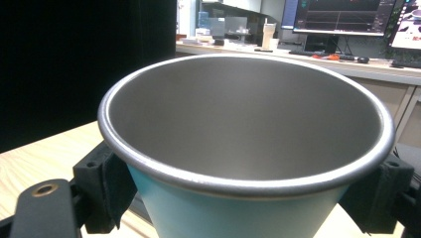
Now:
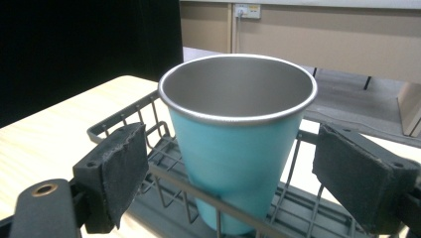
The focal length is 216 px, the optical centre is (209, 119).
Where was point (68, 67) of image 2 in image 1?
[71, 100]
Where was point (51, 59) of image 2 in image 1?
[58, 92]
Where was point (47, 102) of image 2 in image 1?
[46, 129]
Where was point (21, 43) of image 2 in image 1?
[37, 77]
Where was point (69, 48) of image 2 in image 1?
[76, 84]
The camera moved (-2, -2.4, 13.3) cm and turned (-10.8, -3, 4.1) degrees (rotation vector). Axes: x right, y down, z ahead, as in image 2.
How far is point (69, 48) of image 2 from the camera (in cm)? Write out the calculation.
Same point in image 1: (76, 84)
Lens distortion: small
Without the rotation = (76, 84) rotated by (10.8, 3, -4.1) degrees = (82, 52)
Disparity in x = 82 - 69 = 13 px
Pixels from centre = 82 - 209 = -127 px
Depth = (focal length * move right - pixels from centre * move ahead) / disparity = (216 * (-2) - (-127) * 13.3) / 13 = (-432 - (-1689.1)) / 13 = 1257.1 / 13 = 96.7 cm
